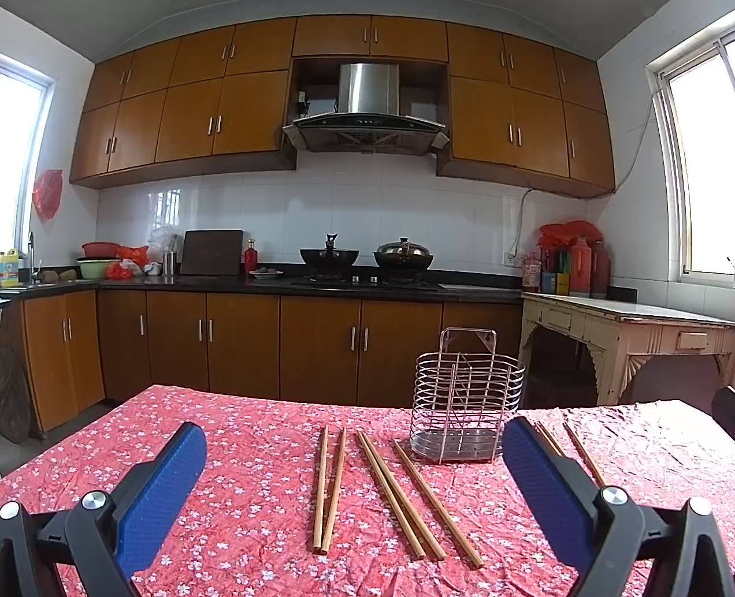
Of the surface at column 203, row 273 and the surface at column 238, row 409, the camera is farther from the surface at column 203, row 273.
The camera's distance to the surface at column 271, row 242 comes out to 219 cm.
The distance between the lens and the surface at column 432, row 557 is 25 cm.
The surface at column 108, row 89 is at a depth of 171 cm.
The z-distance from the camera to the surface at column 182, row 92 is 173 cm.
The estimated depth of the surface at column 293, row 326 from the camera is 165 cm.
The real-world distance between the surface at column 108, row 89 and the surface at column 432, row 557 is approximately 297 cm.
